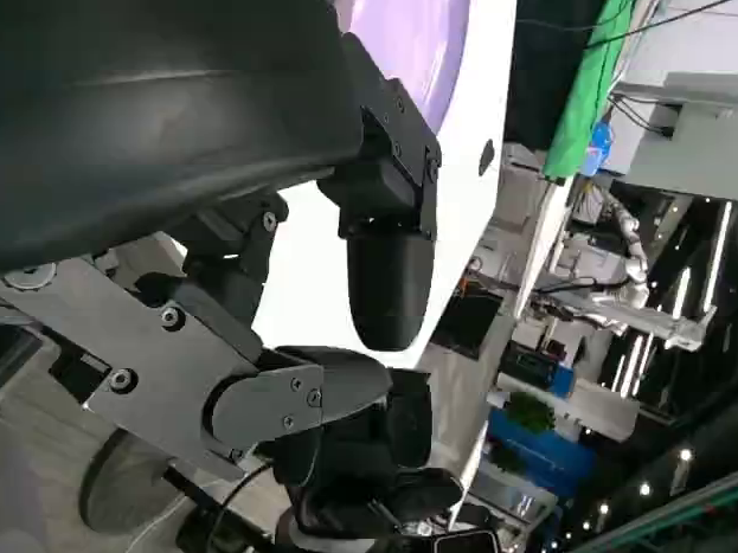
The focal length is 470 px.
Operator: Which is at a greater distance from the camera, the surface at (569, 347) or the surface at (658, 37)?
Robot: the surface at (569, 347)
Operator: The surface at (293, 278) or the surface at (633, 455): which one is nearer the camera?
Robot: the surface at (293, 278)
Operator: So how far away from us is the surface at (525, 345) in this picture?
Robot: roughly 4.84 meters
